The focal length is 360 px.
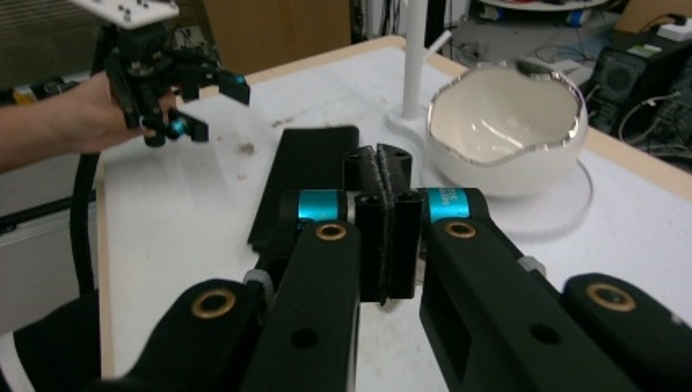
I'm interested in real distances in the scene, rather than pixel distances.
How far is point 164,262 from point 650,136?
1754mm

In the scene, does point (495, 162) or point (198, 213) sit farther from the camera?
point (198, 213)

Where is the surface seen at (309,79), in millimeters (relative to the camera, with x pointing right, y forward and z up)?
(-60, 588, 193)

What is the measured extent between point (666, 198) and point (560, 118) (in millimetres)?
149

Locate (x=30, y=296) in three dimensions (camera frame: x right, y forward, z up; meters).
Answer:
(-0.999, 1.116, -0.320)

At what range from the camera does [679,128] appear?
1322 mm

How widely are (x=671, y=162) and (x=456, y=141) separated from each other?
4.661 feet

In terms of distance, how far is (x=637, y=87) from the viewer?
4.113 feet

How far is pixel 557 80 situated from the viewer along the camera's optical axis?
0.292 metres

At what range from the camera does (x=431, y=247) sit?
0.077m

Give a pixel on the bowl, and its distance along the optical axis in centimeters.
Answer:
(506, 129), 36.5 centimeters

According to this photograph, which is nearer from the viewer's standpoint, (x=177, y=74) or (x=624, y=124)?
(x=177, y=74)

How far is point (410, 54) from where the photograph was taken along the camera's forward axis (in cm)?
40.4

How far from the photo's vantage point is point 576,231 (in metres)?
0.319

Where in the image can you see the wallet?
(306, 185)

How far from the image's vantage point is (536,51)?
7.089ft

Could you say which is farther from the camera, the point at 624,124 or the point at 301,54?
the point at 301,54

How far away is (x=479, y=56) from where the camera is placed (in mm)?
2163

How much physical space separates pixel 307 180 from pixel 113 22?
0.224m
